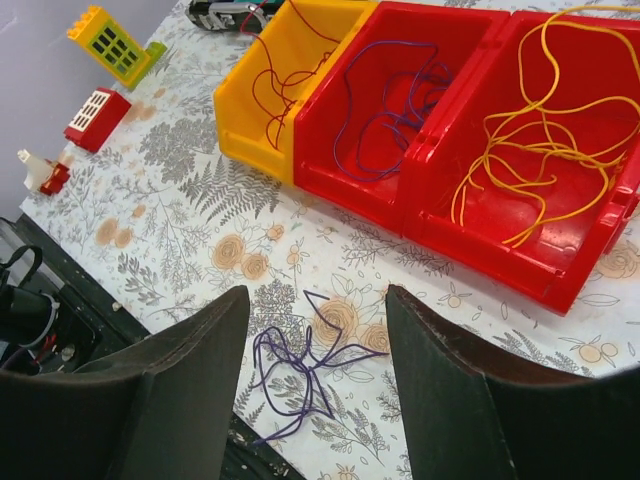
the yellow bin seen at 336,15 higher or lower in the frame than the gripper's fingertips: higher
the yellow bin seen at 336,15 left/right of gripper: right
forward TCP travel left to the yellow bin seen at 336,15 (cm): 34.2
